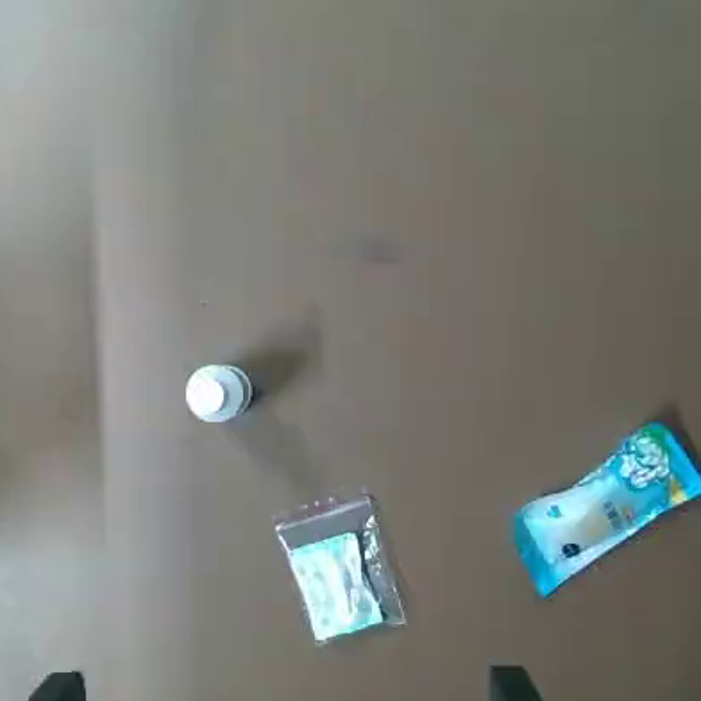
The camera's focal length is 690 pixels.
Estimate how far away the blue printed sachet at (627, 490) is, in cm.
59.5
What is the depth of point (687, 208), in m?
0.589
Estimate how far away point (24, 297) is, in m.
0.612
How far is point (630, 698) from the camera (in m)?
0.630
